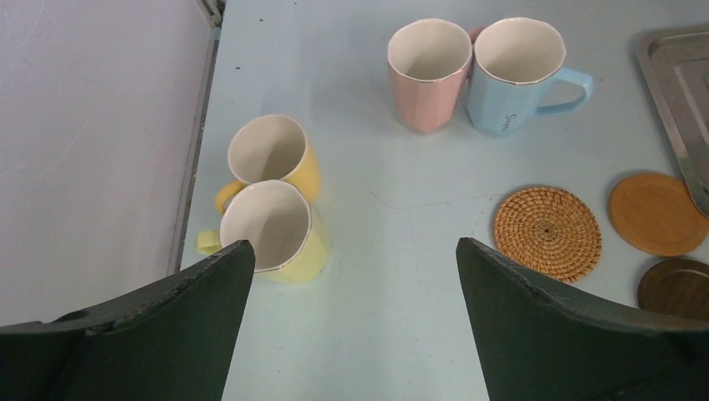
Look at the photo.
Q: Turn this picture upside down. Is the yellow cup at (272, 154) then on the right or left of the light blue cup at (520, 52)?
A: right
Q: Suppose a camera move to centre the light blue cup at (520, 52) is too small. Which side of centre will the light blue cup at (520, 52) still be on, right or left?
A: right
Q: In image coordinates where y increases downward, which object has the smaller y value: the light blue cup at (520, 52) or the yellow cup at (272, 154)?
A: the light blue cup
